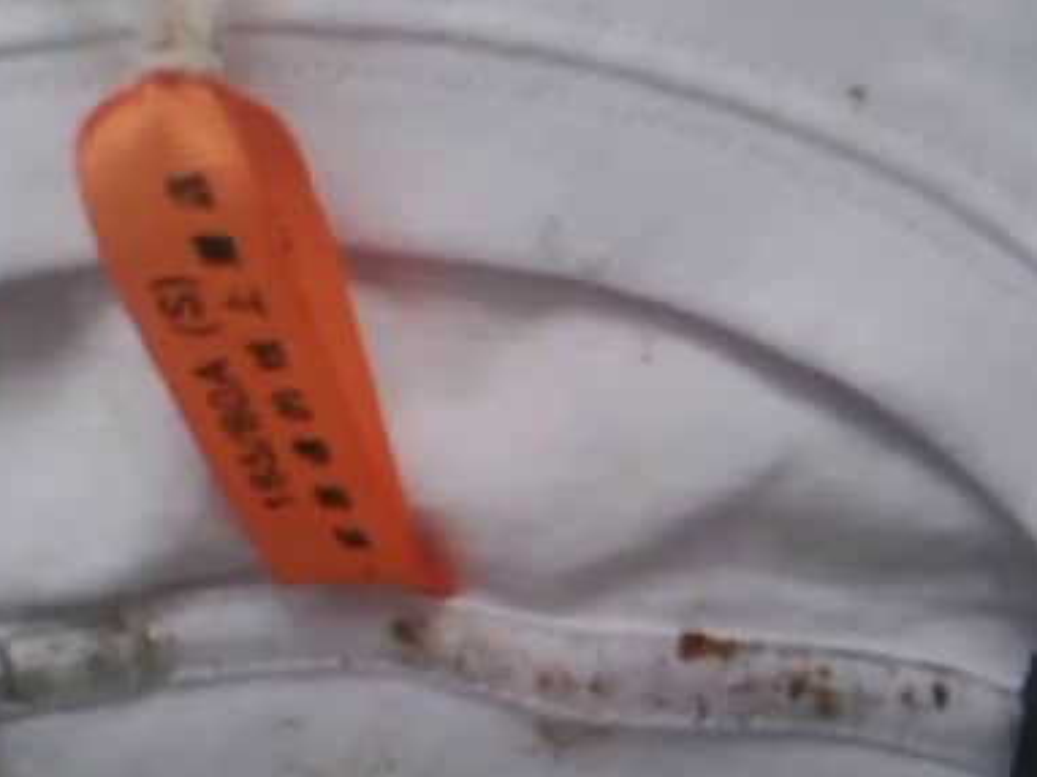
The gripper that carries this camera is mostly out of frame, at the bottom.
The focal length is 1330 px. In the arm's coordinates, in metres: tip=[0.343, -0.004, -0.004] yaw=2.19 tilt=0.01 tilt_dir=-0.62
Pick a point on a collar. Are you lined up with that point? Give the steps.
Collar: at (761, 726)
Where the gripper would land: (502, 684)
Error right in the image: about 0.025 m
Error up in the image: about -0.004 m
Image right, in the arm's axes = (cos(yaw), sin(yaw)) = (cos(2.19), sin(2.19)) = (-0.580, 0.814)
Image up, in the arm's axes = (-sin(yaw), cos(yaw)) = (-0.814, -0.580)
Move = error right * image right + error up * image up = 0.025 * (-0.580, 0.814) + (-0.004) * (-0.814, -0.580) = (-0.011, 0.023) m
Target = tip + move = (0.343, -0.004) + (-0.011, 0.023) = (0.332, 0.019) m
Length of the move = sqrt((-0.011)^2 + 0.023^2) = 0.025 m
Lined up (within 0.02 m)? 0.025 >= 0.02, so no
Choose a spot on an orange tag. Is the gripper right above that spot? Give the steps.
Orange tag: at (259, 346)
Where the gripper would land: (502, 684)
Error right in the image: about -0.020 m
Error up in the image: about 0.038 m
Image right, in the arm's axes = (cos(yaw), sin(yaw)) = (cos(2.19), sin(2.19)) = (-0.580, 0.814)
Image up, in the arm's axes = (-sin(yaw), cos(yaw)) = (-0.814, -0.580)
Move = error right * image right + error up * image up = -0.020 * (-0.580, 0.814) + 0.038 * (-0.814, -0.580) = (-0.019, -0.038) m
Target = tip + move = (0.343, -0.004) + (-0.019, -0.038) = (0.324, -0.042) m
Length of the move = sqrt((-0.019)^2 + (-0.038)^2) = 0.042 m
Lined up (within 0.02 m)? 0.042 >= 0.02, so no
